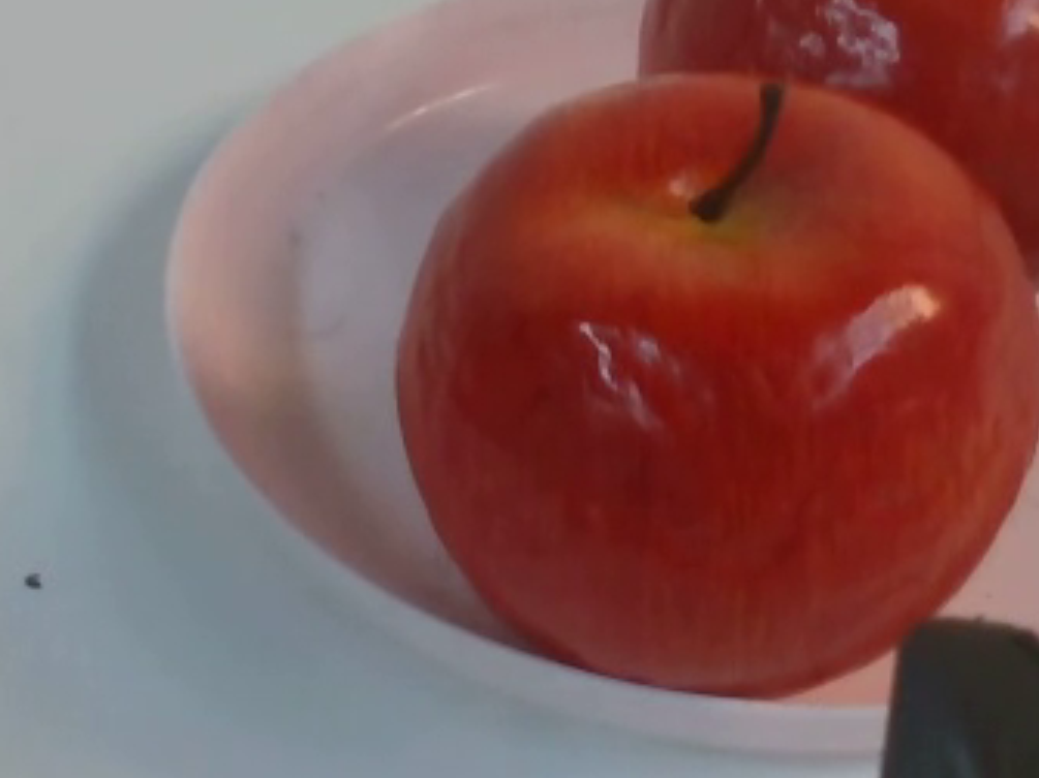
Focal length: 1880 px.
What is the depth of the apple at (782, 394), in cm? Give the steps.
True span ≈ 7.9 cm
Edge pixels: (402, 334), (1036, 434)
Apparent span = √((1036 − 402)² + (434 − 334)²) = 642 px
Depth = focal length × true span ÷ apparent span = 1880 × 7.9 ÷ 642 = 23.1 cm
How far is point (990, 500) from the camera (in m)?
0.23
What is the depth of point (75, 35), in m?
0.40
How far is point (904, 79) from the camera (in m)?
0.26
